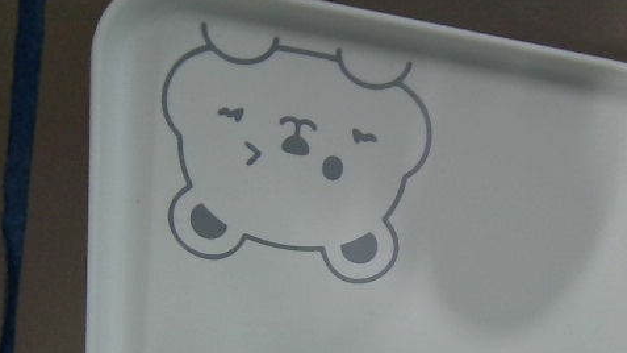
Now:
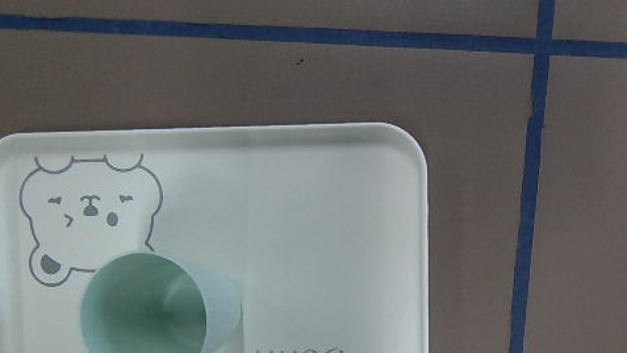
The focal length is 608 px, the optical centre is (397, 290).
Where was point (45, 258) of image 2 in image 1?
[199, 211]
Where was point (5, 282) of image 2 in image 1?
[122, 238]
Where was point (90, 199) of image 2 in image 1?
[297, 124]
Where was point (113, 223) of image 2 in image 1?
[334, 175]
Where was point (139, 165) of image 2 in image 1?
[401, 82]
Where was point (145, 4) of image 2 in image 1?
out of view
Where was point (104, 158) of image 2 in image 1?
[337, 56]
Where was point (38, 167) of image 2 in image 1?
[207, 45]
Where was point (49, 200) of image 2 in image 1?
[220, 111]
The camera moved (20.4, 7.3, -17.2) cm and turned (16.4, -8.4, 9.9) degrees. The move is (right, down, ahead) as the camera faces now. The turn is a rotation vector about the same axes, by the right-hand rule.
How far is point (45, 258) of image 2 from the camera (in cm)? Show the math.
In image 1: (199, 211)
Lens distortion: small
With the camera's turn undone = (199, 211) rotated by (-16.4, 8.4, -9.9) degrees = (297, 412)
Parallax in x = 297 - 45 = 252 px
Pixels from centre = 297 - 397 = -100 px
Depth = (focal length * move right - pixels from centre * move ahead) / parallax = (608 * 20.4 - (-100) * (-17.2)) / 252 = (12403.2 - 1720) / 252 = 10683.2 / 252 = 42.4 cm
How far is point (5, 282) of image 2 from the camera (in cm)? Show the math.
In image 1: (122, 238)
Lens distortion: small
With the camera's turn undone = (122, 238) rotated by (-16.4, 8.4, -9.9) degrees = (228, 451)
Parallax in x = 228 - 5 = 223 px
Pixels from centre = 228 - 397 = -169 px
Depth = (focal length * move right - pixels from centre * move ahead) / parallax = (608 * 20.4 - (-169) * (-17.2)) / 223 = (12403.2 - 2906.8) / 223 = 9496.4 / 223 = 42.6 cm
